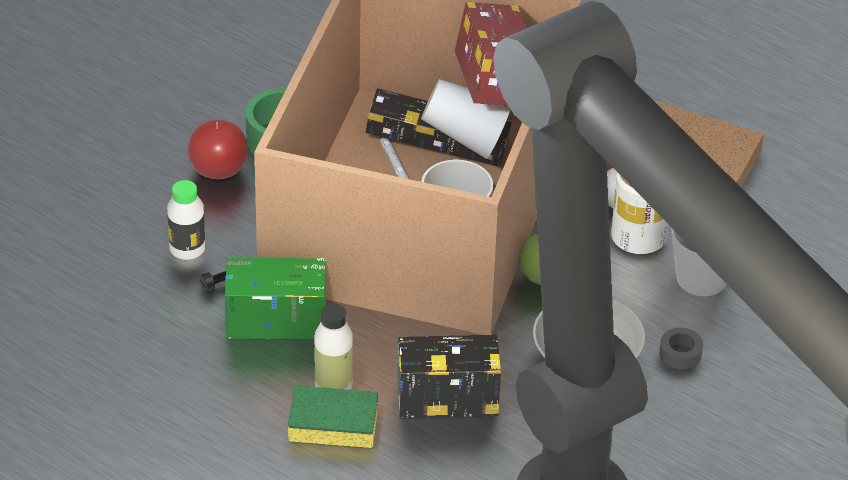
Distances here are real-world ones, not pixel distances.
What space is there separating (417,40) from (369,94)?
0.121 m

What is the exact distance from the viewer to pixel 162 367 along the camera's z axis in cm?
347.5

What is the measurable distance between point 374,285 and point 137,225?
33.7 centimetres

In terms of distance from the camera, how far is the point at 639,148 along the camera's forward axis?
9.303 feet

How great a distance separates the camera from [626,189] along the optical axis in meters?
3.566

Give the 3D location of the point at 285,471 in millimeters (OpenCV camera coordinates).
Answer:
(-161, 269, 3359)

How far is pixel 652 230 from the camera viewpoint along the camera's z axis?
11.818ft

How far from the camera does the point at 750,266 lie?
9.018 ft

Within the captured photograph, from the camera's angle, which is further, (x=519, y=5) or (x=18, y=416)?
(x=519, y=5)

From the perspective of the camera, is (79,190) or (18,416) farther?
(79,190)

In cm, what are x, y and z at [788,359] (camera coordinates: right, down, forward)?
(44.3, 14.5, 350.8)

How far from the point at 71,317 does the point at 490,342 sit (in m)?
0.525

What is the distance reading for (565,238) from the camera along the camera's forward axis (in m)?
3.026

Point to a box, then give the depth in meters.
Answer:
[274, 297], 3.465 meters

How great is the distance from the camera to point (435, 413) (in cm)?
342.0

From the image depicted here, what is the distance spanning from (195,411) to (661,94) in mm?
832

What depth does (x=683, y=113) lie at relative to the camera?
3.786m

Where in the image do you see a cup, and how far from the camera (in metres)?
(465, 117), 3.643 metres
